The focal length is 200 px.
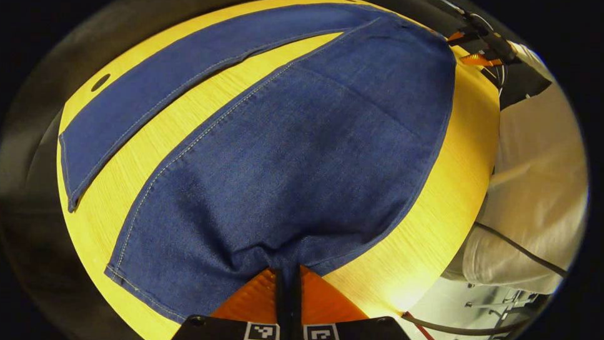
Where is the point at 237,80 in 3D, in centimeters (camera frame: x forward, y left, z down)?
(18.9, 6.7, -11.1)

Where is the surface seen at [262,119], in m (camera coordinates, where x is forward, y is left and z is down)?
(0.163, 0.033, -0.049)

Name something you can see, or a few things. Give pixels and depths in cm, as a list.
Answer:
- yellow table (427, 238): 14.2 cm

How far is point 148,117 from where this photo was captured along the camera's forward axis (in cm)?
16.3

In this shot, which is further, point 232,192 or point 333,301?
point 232,192

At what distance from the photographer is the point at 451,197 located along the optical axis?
15.7 cm

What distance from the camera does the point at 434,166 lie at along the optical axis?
0.165m

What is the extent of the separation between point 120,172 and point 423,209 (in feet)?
0.960

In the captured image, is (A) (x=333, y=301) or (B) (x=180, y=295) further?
(B) (x=180, y=295)

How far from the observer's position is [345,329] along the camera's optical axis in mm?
53

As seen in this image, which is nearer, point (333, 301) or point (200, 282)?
point (333, 301)

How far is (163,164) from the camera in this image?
0.468 feet

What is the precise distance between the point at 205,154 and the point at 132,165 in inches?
3.43

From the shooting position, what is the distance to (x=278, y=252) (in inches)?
4.98

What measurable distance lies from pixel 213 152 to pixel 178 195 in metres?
0.049

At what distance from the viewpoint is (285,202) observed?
0.463ft

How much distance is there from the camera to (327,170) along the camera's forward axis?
0.498ft
